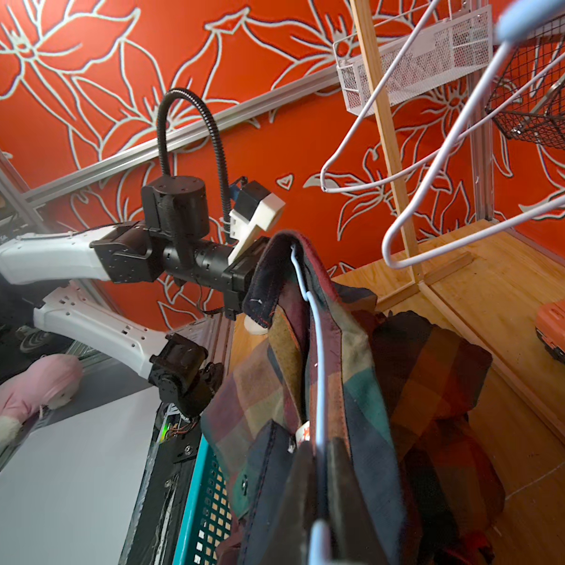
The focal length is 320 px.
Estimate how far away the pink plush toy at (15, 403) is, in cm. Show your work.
Real size ≈ 9.7 cm
Endpoints: (1, 384), (26, 419)
Apparent size = √((26 - 1)² + (419 - 384)²) = 43 px
Distance = focal length · real size / apparent size = 320 · 9.7 / 43 = 72.2 cm
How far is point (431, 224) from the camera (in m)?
0.877
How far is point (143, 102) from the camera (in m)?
0.650
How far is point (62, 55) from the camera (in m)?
0.598
